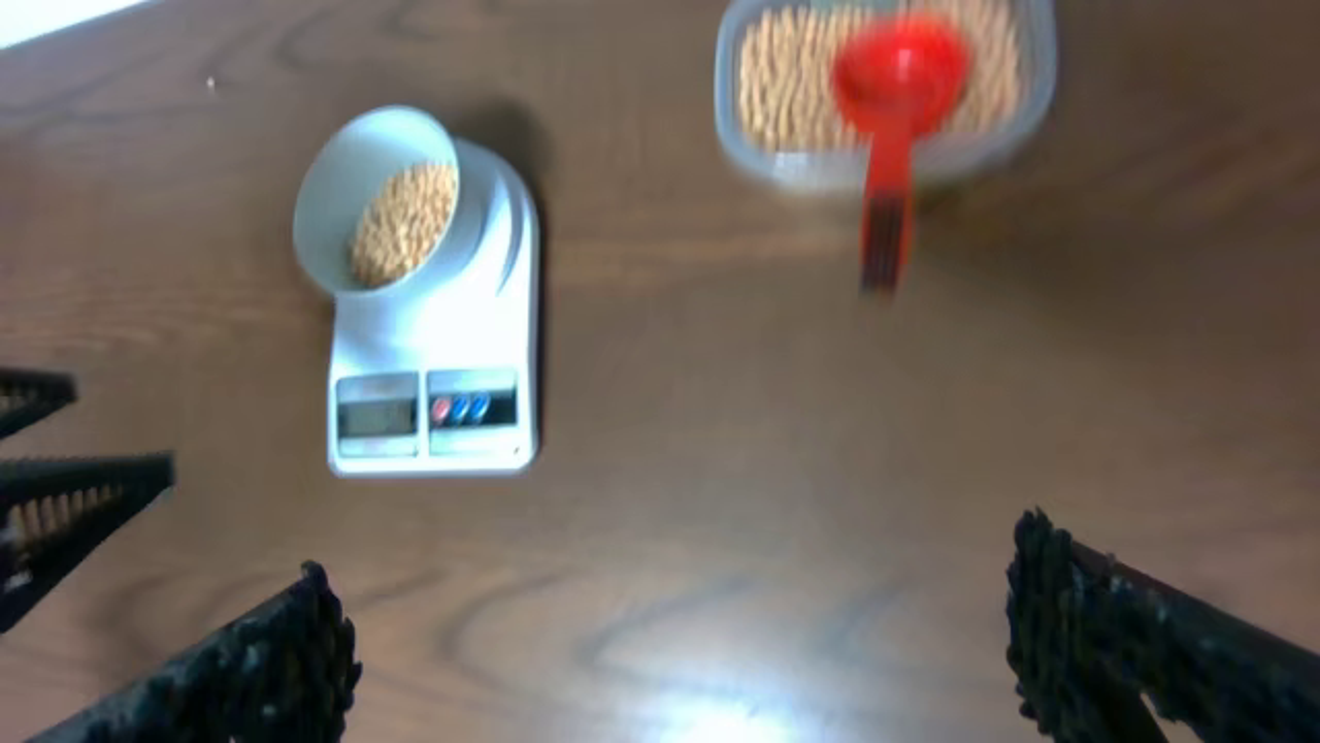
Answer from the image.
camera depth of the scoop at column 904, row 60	34.0 cm
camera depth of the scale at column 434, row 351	43.6 cm
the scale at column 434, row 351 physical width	12.2 cm
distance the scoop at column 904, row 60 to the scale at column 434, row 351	32.3 cm
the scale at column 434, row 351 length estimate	22.7 cm
